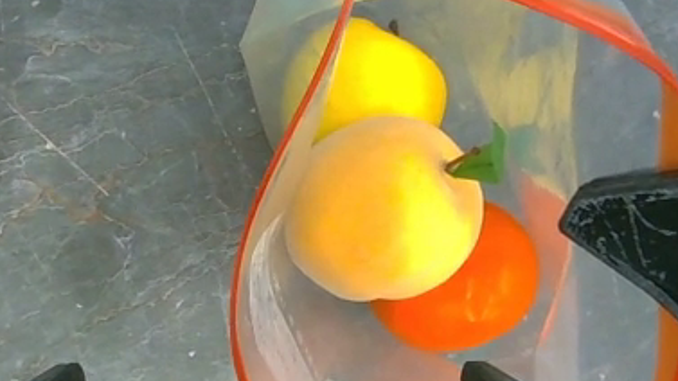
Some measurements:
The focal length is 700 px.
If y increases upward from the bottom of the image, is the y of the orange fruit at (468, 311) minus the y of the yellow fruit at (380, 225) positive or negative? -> Negative
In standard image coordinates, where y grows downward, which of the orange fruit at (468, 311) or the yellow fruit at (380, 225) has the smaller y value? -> The yellow fruit
